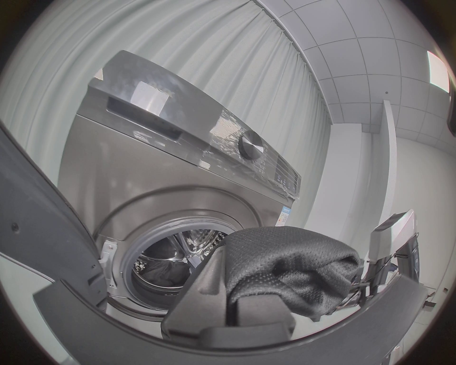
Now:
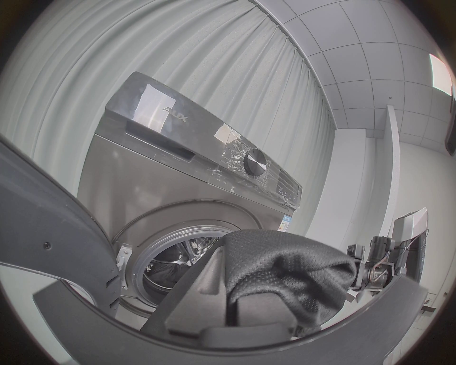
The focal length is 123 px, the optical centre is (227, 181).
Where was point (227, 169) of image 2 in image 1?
[220, 150]
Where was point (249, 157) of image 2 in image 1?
[244, 139]
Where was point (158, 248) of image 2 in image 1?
[145, 242]
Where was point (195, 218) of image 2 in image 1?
[186, 208]
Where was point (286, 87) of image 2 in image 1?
[282, 79]
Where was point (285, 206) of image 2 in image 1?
[284, 196]
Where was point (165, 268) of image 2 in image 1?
[159, 266]
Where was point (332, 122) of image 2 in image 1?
[328, 116]
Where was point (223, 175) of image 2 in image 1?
[216, 158]
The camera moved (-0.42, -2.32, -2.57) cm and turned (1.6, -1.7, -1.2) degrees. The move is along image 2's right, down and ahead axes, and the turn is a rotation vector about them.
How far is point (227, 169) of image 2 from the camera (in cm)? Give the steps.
Match in image 1: (220, 150)
Lens distortion: small
Without the rotation = (220, 150) rotated by (-1.6, 1.7, 1.2) degrees = (224, 154)
Disparity in y = 154 - 169 = -15 px
Pixels from centre = 154 - 181 = -27 px
Depth = (focal length · move down - pixels from centre · move ahead) / disparity = (123 · (-2.32) - (-27) · (-2.57)) / (-15) = (-285.36 - 69.39) / (-15) = -354.75 / (-15) = 23.6 cm
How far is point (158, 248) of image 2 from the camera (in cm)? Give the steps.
Match in image 1: (145, 242)
Lens distortion: too large to triangulate
Depth ≈ 20.7 cm
